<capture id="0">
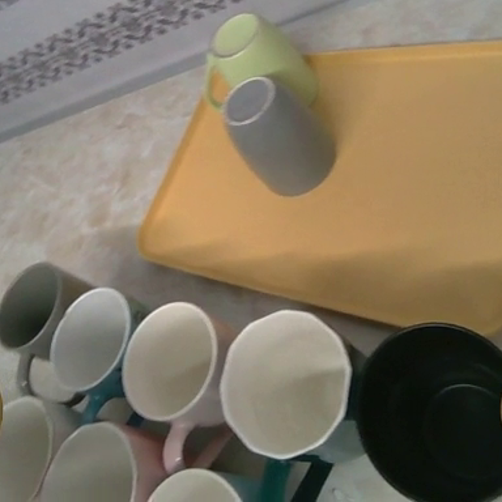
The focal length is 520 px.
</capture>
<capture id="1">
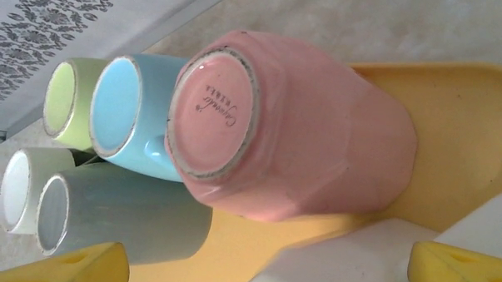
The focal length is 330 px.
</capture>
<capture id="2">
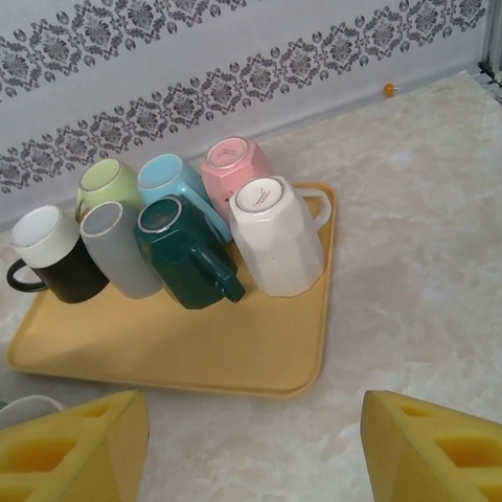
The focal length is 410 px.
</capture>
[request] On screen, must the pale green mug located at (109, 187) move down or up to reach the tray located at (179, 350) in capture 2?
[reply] down
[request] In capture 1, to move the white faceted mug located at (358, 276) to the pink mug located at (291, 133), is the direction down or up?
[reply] up
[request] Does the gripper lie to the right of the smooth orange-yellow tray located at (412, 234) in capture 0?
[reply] nope
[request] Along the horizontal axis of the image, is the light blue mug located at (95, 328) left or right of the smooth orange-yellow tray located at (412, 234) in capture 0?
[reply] left
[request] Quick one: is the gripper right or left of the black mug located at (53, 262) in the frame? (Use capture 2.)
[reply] right
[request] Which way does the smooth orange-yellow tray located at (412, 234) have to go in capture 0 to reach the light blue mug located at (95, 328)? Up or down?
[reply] down
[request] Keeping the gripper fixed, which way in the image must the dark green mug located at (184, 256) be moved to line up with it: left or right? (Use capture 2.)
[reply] right
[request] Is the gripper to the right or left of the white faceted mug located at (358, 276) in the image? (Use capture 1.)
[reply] left
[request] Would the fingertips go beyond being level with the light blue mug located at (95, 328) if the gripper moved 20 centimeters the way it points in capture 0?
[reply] nope
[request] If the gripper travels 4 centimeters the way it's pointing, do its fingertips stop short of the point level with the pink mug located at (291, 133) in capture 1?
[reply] nope
